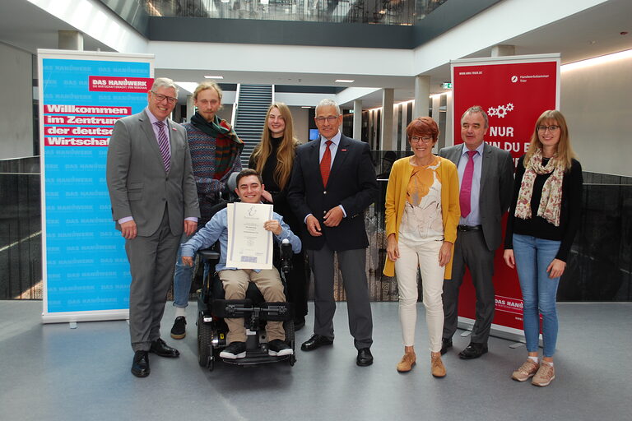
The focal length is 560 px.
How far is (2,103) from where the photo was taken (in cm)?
1311

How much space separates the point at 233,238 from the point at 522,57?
8.60ft

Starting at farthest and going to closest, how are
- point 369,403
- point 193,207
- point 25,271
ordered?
point 25,271, point 193,207, point 369,403

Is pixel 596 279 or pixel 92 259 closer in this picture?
pixel 92 259

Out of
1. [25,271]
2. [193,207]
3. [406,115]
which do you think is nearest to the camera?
[193,207]

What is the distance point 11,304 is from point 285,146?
9.90 ft

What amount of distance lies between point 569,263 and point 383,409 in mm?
3708

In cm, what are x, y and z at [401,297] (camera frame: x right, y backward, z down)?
(57, -372, 57)

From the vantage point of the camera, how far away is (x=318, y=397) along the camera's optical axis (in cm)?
343

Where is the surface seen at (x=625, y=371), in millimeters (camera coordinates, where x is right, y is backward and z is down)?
(2166, -3938, 1125)

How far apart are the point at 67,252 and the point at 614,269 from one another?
5342 millimetres

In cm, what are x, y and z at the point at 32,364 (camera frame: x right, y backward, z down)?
(-193, -384, 105)

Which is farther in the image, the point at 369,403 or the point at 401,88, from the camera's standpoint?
the point at 401,88

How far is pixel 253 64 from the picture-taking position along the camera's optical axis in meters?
16.6

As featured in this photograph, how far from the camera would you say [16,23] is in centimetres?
1031

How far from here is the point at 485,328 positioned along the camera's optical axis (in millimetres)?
4215

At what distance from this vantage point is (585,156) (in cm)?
1334

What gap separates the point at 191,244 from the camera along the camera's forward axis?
12.5 feet

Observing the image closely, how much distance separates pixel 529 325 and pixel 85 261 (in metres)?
3.49

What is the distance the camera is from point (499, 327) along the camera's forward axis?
4613mm

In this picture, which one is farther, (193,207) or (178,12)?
(178,12)

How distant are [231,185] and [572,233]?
233 cm

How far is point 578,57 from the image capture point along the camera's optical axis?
12859mm
